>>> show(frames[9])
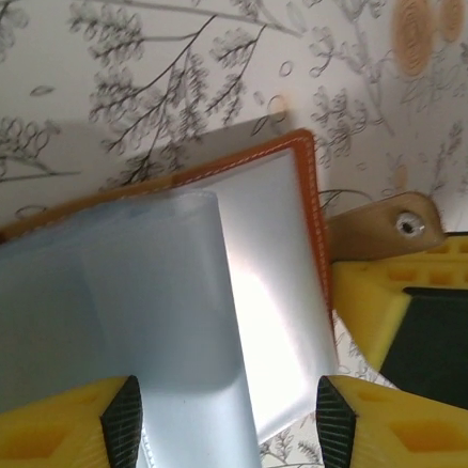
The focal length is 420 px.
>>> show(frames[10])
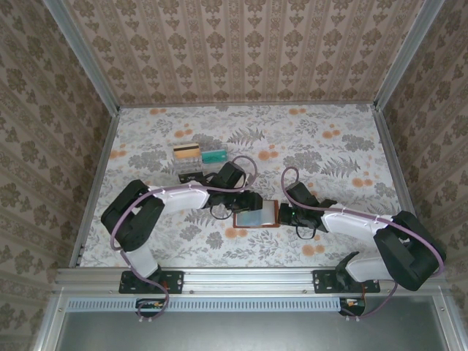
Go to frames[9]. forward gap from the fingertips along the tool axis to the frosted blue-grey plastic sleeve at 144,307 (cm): 1.3
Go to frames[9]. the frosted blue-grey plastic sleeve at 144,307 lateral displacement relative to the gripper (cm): left by 2.0
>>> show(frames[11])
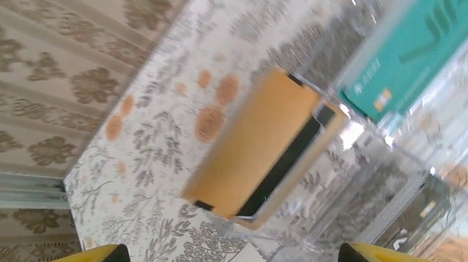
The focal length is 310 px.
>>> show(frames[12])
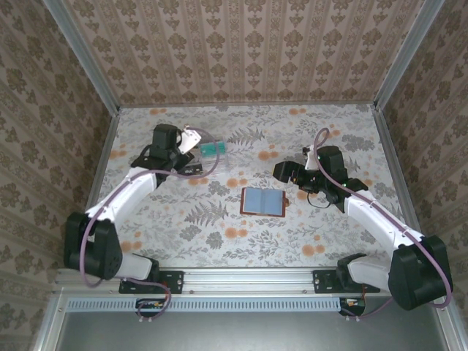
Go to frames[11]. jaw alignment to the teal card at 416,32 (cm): right by 9.1; up by 5.5
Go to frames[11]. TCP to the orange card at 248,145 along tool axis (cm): 8.7
